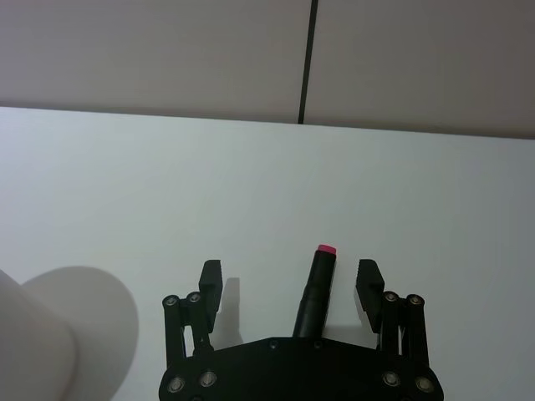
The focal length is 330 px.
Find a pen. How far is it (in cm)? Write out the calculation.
Pixel: (316, 284)
Edge pixels: (304, 289), (329, 295)
Apparent size = √((329 − 304)² + (295 − 289)²) = 26 px
True size ≈ 1.5 cm
Distance from the camera = focal length × true size ÷ apparent size = 330 × 1.5 ÷ 26 = 19.0 cm
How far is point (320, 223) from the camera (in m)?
0.234
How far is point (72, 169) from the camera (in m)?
0.264
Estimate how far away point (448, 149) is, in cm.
28.0
